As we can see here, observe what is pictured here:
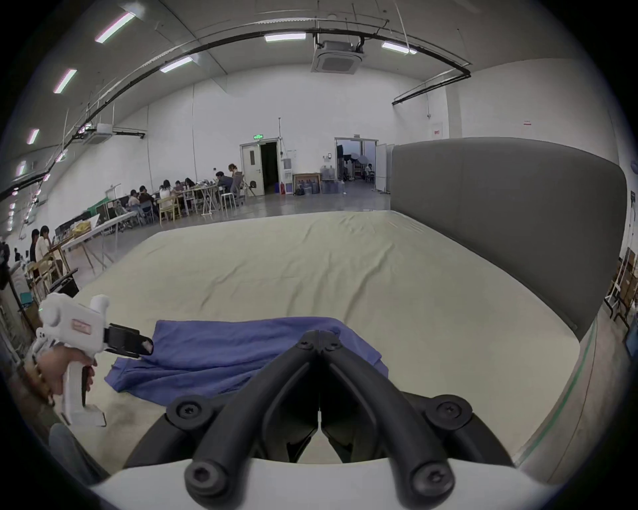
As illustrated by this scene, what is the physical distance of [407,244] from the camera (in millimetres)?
747

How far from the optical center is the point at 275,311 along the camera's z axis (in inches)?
16.56

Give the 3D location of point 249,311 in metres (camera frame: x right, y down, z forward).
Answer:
(-0.167, 0.134, 0.422)

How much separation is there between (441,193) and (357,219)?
1.701 feet

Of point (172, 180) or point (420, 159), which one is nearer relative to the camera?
point (420, 159)

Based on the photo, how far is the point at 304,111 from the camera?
5.74m

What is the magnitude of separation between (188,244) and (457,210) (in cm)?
137.0

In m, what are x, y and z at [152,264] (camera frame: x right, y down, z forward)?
(-0.790, 0.043, 0.667)

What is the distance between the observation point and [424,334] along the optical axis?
329mm

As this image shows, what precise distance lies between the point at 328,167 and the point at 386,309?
23.368 feet

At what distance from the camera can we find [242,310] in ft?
1.39

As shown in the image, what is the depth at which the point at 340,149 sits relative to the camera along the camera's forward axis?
6.90 metres

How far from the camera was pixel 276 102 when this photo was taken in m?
5.43

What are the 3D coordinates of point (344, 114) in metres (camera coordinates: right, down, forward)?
(0.973, -5.438, 5.918)

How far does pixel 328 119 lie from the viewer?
19.580 feet

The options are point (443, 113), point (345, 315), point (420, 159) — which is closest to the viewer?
point (345, 315)

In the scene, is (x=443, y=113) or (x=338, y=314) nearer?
(x=338, y=314)

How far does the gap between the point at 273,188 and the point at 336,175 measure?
258.2cm

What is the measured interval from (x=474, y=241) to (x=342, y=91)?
792.3 centimetres

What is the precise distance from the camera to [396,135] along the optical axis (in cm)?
642.5

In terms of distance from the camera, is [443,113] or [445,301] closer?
[445,301]

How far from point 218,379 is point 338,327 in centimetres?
24.5

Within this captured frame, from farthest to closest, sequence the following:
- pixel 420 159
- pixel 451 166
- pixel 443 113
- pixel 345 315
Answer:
pixel 443 113 → pixel 420 159 → pixel 451 166 → pixel 345 315
